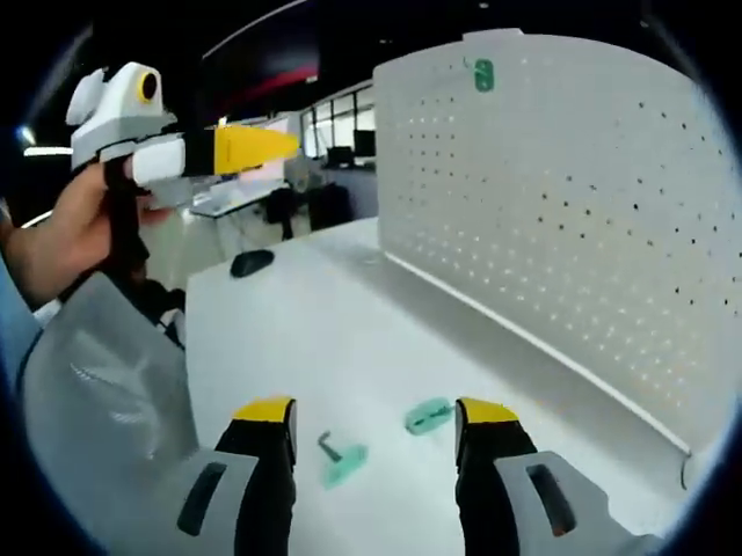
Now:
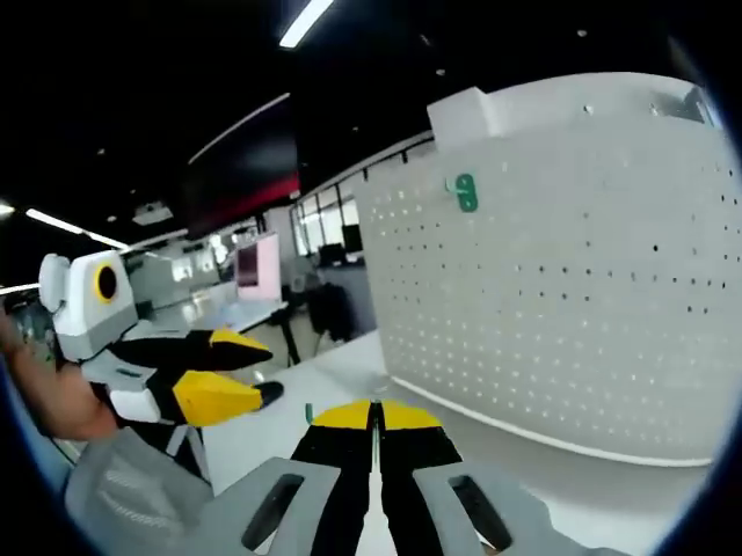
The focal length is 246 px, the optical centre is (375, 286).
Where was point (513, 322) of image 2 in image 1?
[514, 197]
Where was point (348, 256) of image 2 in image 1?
[356, 159]
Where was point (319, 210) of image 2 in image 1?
[332, 116]
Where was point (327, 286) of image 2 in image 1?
[331, 186]
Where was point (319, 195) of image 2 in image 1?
[334, 102]
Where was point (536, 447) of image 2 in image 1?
[521, 347]
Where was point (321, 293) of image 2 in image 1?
[324, 193]
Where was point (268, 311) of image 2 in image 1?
[268, 189]
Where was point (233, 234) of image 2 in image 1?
hidden
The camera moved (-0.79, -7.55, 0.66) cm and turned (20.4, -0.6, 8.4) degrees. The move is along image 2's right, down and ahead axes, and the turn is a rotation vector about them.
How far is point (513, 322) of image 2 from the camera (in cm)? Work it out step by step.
In image 1: (514, 197)
Lens distortion: too large to triangulate
Estimated depth ≈ 24.4 cm
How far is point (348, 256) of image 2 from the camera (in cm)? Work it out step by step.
In image 1: (356, 159)
Lens distortion: too large to triangulate
Estimated depth ≈ 296.3 cm
